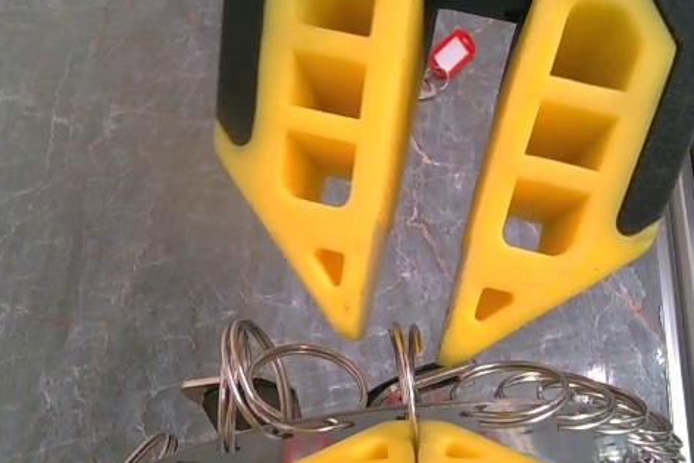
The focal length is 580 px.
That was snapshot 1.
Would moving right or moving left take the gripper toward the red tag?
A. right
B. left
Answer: A. right
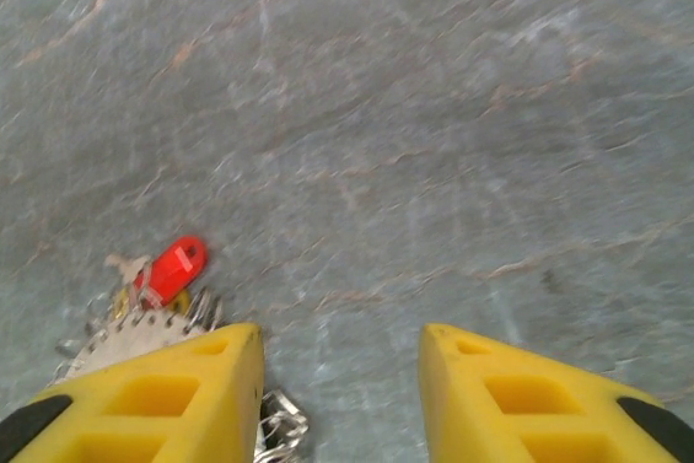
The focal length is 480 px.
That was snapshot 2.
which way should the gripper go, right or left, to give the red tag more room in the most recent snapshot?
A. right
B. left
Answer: A. right
